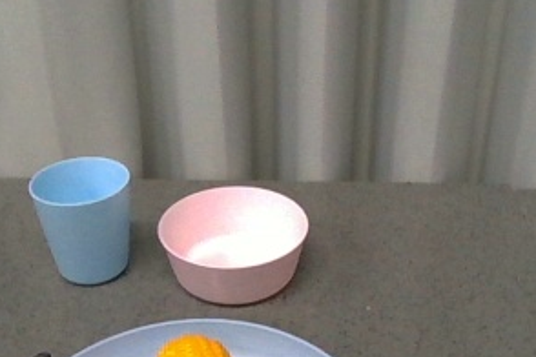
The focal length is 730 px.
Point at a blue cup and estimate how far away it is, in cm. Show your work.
Pixel: (101, 217)
Endpoints: (78, 157), (82, 283)
Size in pixels = √((82 - 78)² + (283 - 157)²) = 126 px
Physical size ≈ 10.4 cm
Depth = focal length × physical size / size in pixels = 730 × 10.4 / 126 = 60.3 cm
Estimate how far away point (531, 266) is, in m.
0.60
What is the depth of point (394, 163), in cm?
74.1
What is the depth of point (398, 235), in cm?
65.2
